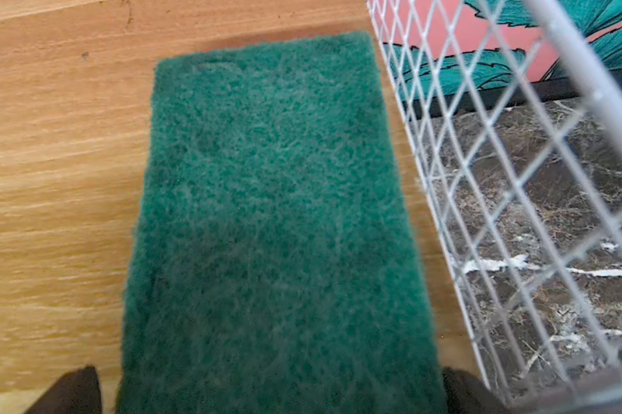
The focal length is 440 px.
<question>how do i move the hand so it points straight at the green sponge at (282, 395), left/right and up/down
Use millimeters.</question>
<answer>right by 5, up by 10</answer>
